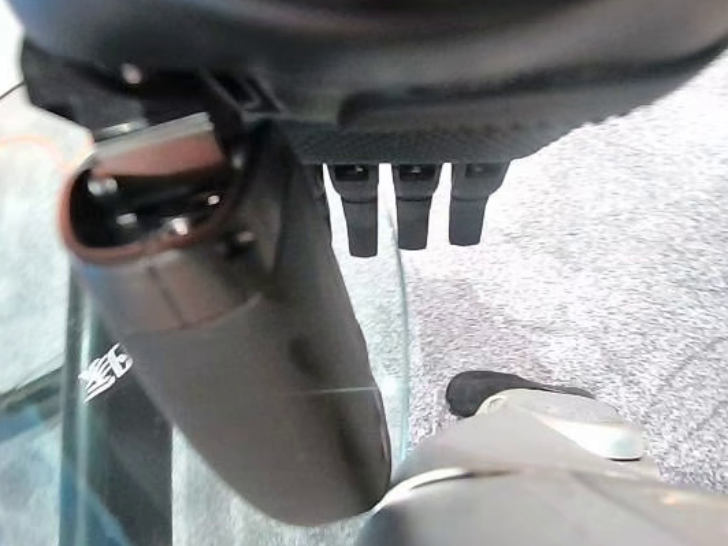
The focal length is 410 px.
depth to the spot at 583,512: 17.4 centimeters
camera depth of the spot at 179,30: 4.7 centimeters
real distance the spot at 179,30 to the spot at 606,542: 20.7 centimeters
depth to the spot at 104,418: 37.2 centimeters
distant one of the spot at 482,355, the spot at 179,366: The spot at 482,355
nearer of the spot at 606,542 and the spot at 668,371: The spot at 606,542
